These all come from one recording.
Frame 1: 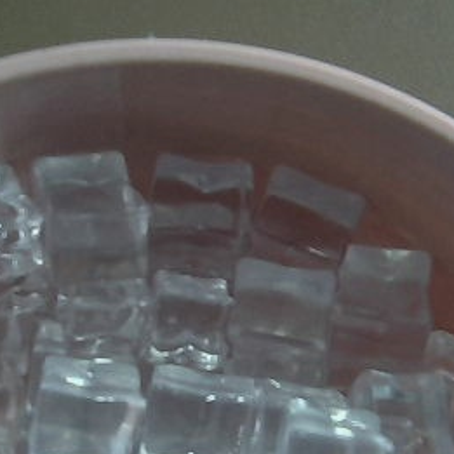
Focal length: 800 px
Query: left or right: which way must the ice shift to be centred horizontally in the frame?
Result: left
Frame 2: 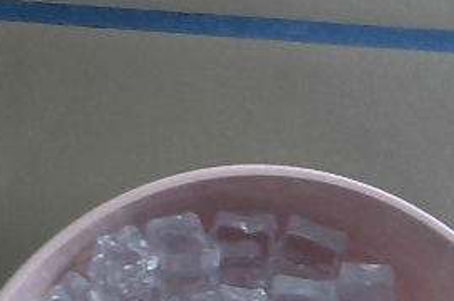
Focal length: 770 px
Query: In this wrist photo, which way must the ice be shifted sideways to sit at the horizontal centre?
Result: left
